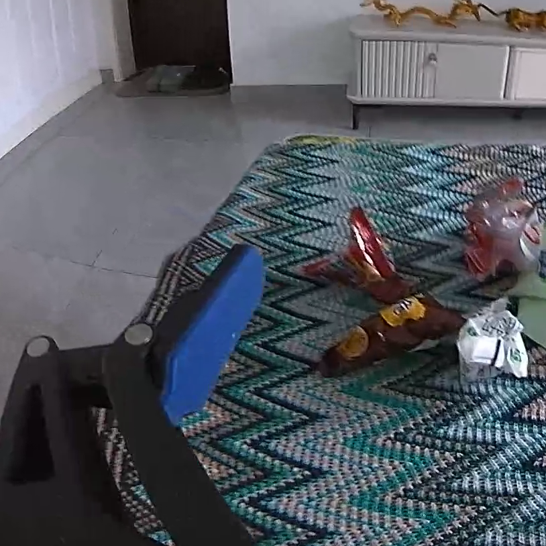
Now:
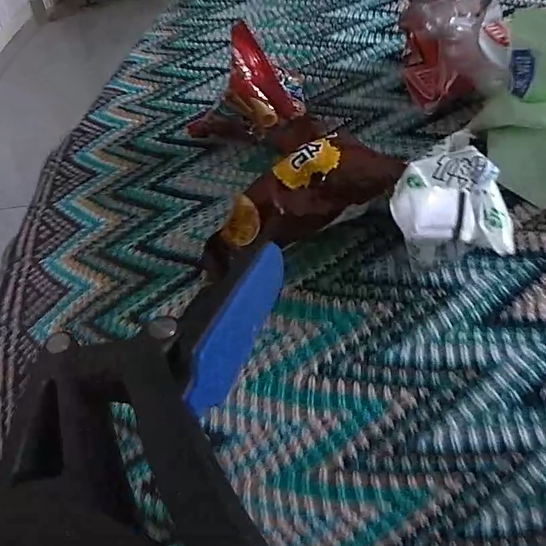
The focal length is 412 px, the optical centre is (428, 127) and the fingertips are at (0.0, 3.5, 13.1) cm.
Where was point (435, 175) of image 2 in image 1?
[483, 327]
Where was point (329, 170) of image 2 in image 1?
[418, 318]
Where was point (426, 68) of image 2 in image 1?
[481, 249]
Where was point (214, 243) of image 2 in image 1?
[329, 353]
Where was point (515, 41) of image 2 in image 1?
[544, 242]
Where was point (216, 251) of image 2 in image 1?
[329, 358]
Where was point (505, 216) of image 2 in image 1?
[524, 354]
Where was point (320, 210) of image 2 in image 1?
[407, 340]
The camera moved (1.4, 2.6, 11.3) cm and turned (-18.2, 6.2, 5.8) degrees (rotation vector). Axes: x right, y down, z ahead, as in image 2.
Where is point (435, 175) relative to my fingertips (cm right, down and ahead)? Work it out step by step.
In image 1: (483, 327)
Lens distortion: too large to triangulate
Depth by eye ≈ 16.5 cm
Right of the camera = (x - centre x) · depth / focal length = (435 - 428) · 16.5 / 412 = 0.3 cm
Down from the camera = (y - centre y) · depth / focal length = (175 - 127) · 16.5 / 412 = 1.9 cm
From the fingertips = (right, down, depth) - fingertips = (0.3, 1.9, 16.5) - (0.0, 3.5, 13.1) = (0.3, -1.6, 3.4) cm
Would the fingertips close on that exact spot? no
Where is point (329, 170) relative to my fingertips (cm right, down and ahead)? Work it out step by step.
In image 1: (418, 318)
Lens distortion: large, but it has little effect on this depth
With the camera's turn undone = (418, 318) rotated by (18.2, -6.2, -5.8) degrees = (387, 178)
Shift in x = 387 - 329 = 58 px
Pixels from centre = 387 - 428 = -41 px
Depth = (focal length · move right - pixels from centre · move ahead) / shift = (412 · 1.4 - (-41) · 11.3) / 58 = (576.8 - (-463.3)) / 58 = 1040.1 / 58 = 17.9 cm
Right of the camera = (x - centre x) · depth / focal length = (329 - 428) · 17.9 / 412 = -4.3 cm
Down from the camera = (y - centre y) · depth / focal length = (170 - 127) · 17.9 / 412 = 1.9 cm
From the fingertips = (right, down, depth) - fingertips = (-4.3, 1.9, 17.9) - (0.0, 3.5, 13.1) = (-4.3, -1.6, 4.8) cm
Would the fingertips close on that exact spot? no
